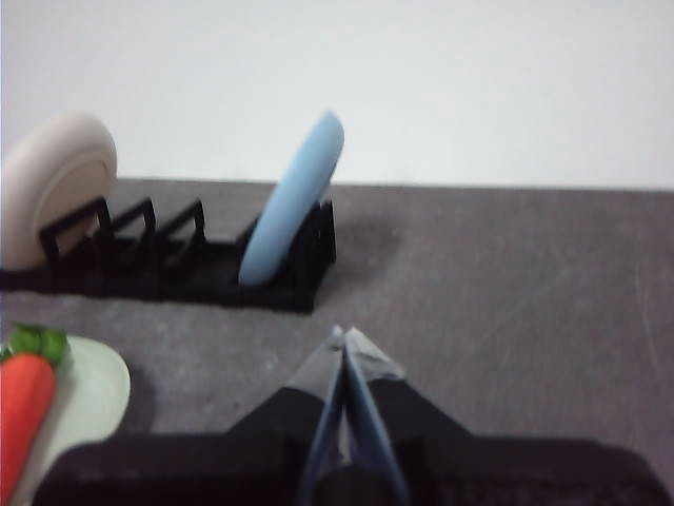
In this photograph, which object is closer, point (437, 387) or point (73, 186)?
point (437, 387)

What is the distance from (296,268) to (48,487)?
408 mm

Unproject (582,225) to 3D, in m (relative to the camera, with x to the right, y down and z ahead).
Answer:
(0.307, -0.034, 0.617)

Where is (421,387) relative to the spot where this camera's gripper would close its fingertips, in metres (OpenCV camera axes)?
(0.061, 0.082, 0.243)

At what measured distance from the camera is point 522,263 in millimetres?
540

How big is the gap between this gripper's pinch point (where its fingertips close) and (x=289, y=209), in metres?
0.285

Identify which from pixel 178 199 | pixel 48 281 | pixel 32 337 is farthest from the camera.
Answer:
pixel 178 199

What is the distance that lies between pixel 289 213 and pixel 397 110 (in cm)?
40.8

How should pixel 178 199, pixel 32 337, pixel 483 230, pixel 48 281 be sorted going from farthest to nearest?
pixel 178 199 → pixel 483 230 → pixel 48 281 → pixel 32 337

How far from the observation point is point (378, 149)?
778mm

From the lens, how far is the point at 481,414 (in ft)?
1.143

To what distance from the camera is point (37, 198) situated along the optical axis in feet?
1.548

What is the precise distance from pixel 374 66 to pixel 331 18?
94 mm

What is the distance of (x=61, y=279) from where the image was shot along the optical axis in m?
0.527

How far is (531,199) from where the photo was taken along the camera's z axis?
0.706 metres

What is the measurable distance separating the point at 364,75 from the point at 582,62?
30.9 cm

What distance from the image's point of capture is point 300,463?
69mm

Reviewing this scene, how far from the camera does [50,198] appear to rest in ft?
1.600

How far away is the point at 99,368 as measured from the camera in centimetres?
40.4

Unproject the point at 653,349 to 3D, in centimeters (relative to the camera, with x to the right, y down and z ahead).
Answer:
(25.8, 8.2, 39.9)

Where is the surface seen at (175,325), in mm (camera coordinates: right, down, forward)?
(-169, 73, 472)

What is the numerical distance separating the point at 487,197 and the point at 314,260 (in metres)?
0.349

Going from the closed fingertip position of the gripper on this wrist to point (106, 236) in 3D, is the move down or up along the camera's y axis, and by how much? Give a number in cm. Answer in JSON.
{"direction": "up", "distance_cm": 4.2}

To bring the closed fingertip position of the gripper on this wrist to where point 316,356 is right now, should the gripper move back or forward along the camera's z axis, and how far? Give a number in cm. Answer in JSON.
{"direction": "back", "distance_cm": 2.1}

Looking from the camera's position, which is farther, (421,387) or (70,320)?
(70,320)

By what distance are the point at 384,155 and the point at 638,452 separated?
565mm

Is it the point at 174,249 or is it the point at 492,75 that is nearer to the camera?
the point at 174,249
